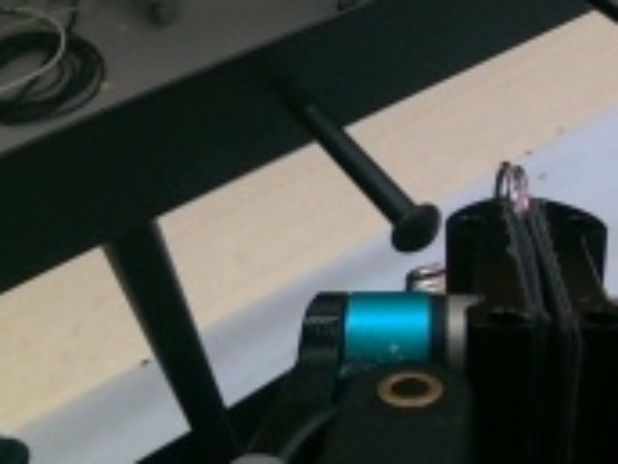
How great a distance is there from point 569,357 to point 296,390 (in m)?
0.03

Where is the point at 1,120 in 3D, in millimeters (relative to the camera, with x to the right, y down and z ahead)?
(-509, -189, 1422)

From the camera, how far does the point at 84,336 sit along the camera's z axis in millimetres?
354

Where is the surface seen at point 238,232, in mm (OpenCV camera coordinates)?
(-32, 0, 384)

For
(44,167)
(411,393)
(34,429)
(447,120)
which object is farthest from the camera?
(447,120)

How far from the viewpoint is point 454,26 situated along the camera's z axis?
153mm

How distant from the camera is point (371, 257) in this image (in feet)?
1.13

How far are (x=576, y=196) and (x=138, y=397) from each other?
0.685 feet

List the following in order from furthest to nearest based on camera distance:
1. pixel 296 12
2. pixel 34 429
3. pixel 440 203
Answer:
pixel 296 12 → pixel 440 203 → pixel 34 429

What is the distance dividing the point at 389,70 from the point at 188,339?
0.09m

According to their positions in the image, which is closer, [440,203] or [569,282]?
[569,282]

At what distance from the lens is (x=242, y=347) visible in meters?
0.33

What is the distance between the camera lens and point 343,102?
0.493ft

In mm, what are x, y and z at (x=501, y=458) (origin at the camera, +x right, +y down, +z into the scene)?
(21, 25, 82)

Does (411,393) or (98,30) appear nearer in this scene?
(411,393)

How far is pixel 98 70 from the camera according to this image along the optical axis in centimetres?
147.2

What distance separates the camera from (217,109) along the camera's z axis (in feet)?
0.45

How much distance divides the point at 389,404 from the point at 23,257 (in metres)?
0.09

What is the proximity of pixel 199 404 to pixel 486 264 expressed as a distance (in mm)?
148

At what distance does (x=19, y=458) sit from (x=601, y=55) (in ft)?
1.35

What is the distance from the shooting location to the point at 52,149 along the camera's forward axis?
12.7 centimetres

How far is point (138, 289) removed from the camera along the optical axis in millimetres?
175

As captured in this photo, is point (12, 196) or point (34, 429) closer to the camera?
point (12, 196)
